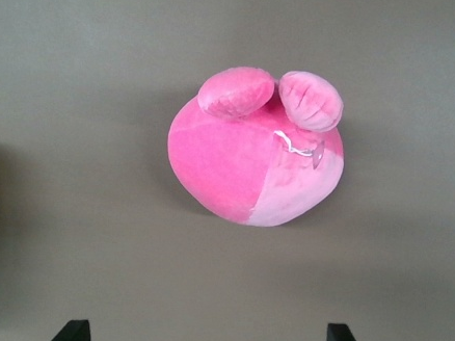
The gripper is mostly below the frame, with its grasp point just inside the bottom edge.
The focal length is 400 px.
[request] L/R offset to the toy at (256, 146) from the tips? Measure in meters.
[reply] 0.027 meters right
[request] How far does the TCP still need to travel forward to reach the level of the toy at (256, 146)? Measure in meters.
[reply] approximately 0.197 meters
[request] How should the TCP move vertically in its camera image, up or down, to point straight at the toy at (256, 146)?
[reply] up
